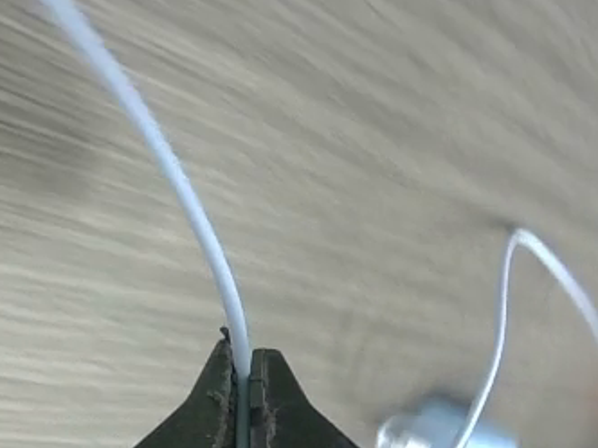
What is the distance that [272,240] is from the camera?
215 millimetres

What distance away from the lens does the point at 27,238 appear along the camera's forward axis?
17.3 cm

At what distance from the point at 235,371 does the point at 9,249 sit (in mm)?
80

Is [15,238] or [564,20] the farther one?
[564,20]

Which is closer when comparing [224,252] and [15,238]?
[15,238]

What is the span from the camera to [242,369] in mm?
124

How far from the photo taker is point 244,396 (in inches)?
4.35

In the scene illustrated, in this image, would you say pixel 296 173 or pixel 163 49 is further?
pixel 296 173

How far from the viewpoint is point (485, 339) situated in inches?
11.72

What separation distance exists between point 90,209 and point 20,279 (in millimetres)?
25

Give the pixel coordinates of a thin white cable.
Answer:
[101, 58]

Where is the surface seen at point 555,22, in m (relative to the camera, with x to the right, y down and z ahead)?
(0.085, -0.067, 0.244)

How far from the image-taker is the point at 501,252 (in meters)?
0.279

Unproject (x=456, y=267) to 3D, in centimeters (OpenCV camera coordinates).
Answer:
(5.9, 1.6, 26.8)

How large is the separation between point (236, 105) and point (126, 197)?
0.038m

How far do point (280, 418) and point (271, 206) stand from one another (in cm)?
11.6

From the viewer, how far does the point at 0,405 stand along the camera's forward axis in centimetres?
18.7

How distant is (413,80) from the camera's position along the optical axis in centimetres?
22.0
